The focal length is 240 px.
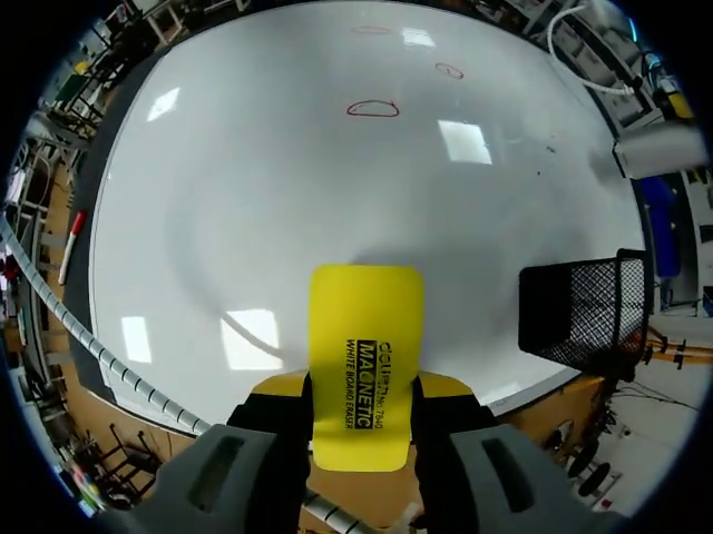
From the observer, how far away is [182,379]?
0.140 meters

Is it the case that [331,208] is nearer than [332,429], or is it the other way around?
[332,429]

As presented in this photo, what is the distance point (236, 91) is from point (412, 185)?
0.200 metres

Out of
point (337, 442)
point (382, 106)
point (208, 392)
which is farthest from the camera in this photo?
point (382, 106)

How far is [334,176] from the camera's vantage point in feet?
0.513

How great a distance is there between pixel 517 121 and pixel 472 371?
0.252 metres

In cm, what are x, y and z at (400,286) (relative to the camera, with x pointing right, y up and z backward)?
(1.6, -0.6, -9.6)

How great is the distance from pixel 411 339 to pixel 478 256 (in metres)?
0.101

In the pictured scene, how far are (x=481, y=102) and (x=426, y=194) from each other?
0.458 feet

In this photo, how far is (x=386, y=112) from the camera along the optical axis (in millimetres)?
162

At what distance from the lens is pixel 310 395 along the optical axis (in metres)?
0.087

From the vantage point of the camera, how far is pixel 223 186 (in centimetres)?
15.2

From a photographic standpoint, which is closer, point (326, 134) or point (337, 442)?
point (337, 442)

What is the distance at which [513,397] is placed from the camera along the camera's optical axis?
15.5 cm

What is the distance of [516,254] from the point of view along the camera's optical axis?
0.162 metres

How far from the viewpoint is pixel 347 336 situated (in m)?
0.092

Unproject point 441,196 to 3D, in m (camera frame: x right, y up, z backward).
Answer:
(0.058, 0.056, -0.160)

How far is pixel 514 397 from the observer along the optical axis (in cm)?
15.5

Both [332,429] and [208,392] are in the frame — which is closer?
[332,429]

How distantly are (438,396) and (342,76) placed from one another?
25.2cm

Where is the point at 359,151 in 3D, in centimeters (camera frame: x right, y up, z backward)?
(-0.2, 9.0, -15.9)

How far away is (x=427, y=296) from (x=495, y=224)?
82mm

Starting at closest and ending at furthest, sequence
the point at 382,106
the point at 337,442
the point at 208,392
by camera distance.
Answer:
the point at 337,442 → the point at 208,392 → the point at 382,106
